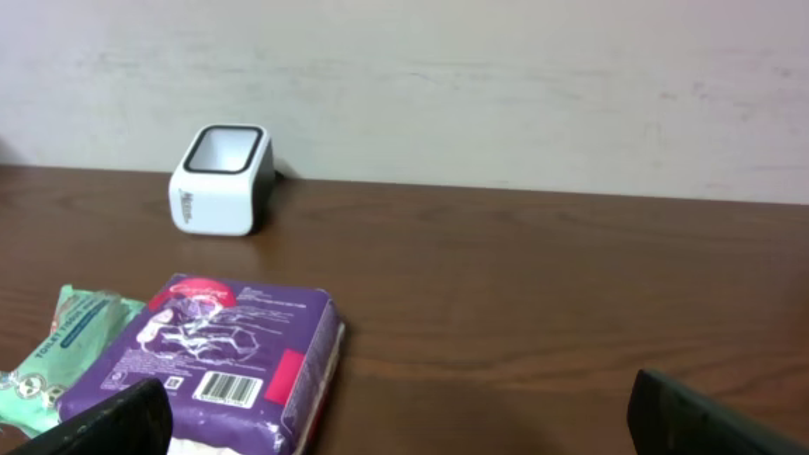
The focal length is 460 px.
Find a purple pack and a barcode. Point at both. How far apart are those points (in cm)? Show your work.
Purple pack: at (235, 341), depth ≈ 26.2 cm
Barcode: at (225, 388), depth ≈ 23.4 cm
Gap across the image ≈ 1.9 cm
Depth gap = 26.2 − 23.4 = 2.8 cm
Straight-line distance = √(gap across the image² + depth gap²) = √(1.9² + 2.8²) = 3.4 cm
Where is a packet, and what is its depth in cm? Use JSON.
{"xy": [13, 398], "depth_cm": 25.2}
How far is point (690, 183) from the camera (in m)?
0.56
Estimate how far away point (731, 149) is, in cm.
53.0
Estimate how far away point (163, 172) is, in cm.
61.8
